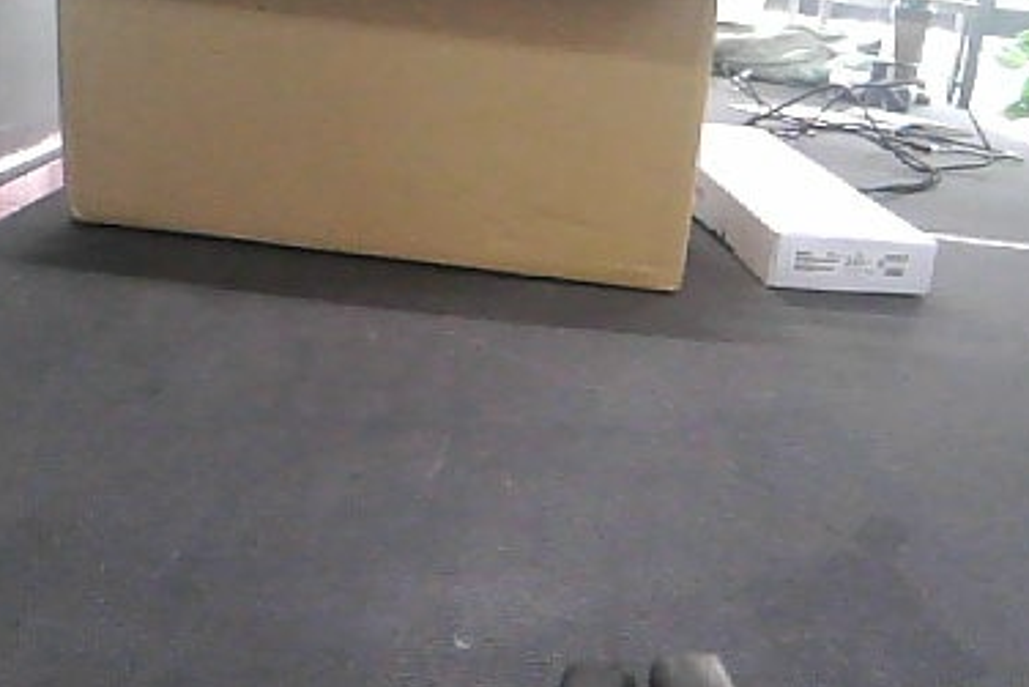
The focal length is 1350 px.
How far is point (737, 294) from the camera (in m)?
1.042
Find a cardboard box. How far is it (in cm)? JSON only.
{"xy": [299, 69], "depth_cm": 94.0}
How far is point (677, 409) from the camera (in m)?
0.775
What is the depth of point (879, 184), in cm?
163.0
